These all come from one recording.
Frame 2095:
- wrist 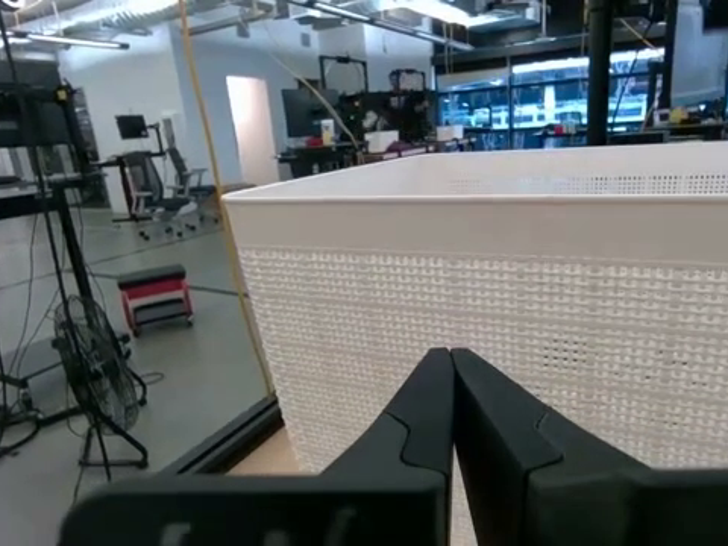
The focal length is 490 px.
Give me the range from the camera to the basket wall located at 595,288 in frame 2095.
Around 6.9 in.

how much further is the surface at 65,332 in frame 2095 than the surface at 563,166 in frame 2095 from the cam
Something like 48.8 in.

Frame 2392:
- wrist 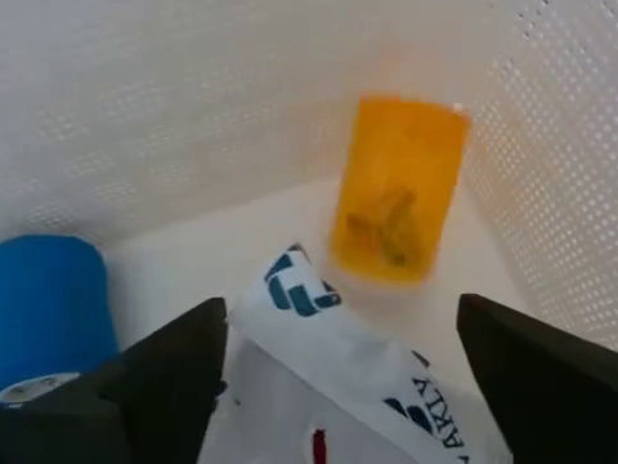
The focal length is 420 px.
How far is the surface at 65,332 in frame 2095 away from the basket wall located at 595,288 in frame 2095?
Approximately 72.2 in.

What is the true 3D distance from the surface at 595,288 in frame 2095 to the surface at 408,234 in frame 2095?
Looks like 3.0 in.

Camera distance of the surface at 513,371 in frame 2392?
About 3.3 in from the camera.

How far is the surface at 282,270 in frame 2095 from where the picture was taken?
9.6 in, roughly.

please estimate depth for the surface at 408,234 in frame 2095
About 8.0 in from the camera.

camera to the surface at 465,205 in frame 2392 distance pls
I'd say 7.6 in.

